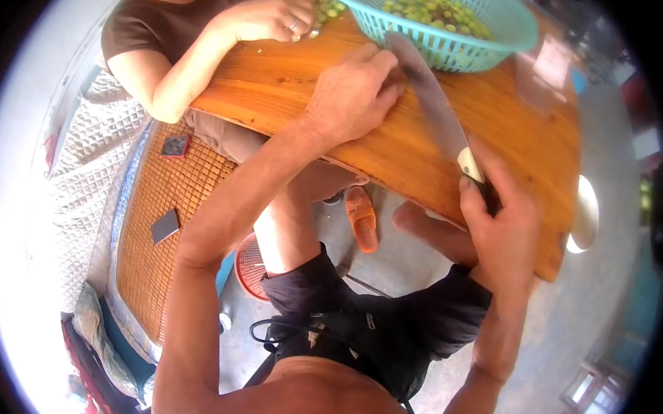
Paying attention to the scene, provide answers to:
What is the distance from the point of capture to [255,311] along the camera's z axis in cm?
95.2

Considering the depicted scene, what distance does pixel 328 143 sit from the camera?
0.735 ft

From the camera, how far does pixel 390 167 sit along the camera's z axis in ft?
0.80

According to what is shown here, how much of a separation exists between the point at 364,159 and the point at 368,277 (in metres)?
0.71

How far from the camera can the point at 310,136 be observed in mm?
217

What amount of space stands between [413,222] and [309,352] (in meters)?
0.41

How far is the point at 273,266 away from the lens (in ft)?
1.28

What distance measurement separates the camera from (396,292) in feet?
2.77

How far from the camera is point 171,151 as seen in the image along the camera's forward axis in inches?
38.00

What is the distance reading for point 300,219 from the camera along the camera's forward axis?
15.36 inches

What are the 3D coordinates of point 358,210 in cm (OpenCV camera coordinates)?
(10.4, 1.3, 86.0)

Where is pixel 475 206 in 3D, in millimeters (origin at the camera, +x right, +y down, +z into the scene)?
(127, -2, 169)

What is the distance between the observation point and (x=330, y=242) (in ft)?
3.04

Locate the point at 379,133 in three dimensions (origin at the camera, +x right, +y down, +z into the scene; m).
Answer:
(0.056, -0.086, 0.248)

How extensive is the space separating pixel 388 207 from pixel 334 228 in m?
0.24

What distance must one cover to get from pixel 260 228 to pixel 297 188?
94 mm
